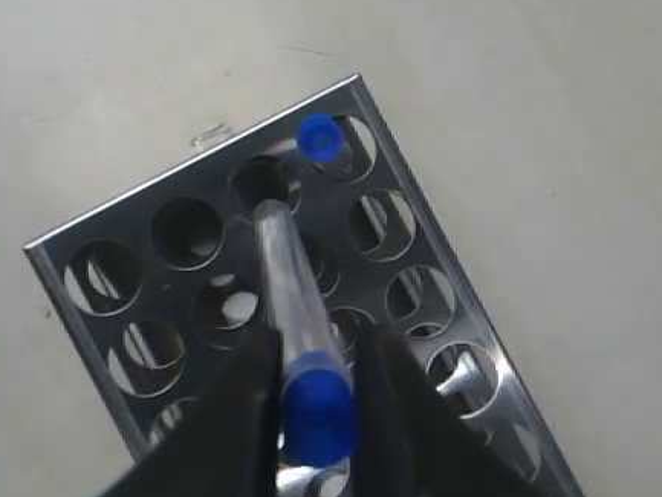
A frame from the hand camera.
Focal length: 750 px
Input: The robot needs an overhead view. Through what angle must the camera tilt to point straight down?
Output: 8 deg
